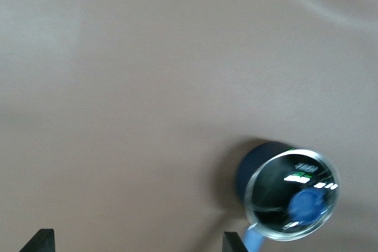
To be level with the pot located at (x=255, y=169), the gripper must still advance 341 millimeters.
